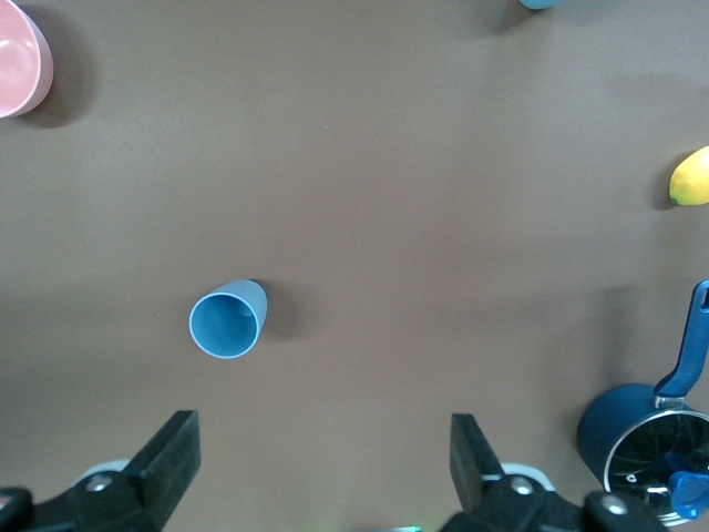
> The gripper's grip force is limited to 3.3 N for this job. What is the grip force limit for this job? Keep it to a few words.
3.3 N
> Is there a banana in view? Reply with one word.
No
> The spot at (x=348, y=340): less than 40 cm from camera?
No
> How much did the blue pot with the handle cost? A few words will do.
Can't tell from the photo
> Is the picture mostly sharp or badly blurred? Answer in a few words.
Mostly sharp
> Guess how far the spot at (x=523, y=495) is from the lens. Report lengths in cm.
10.0 cm.
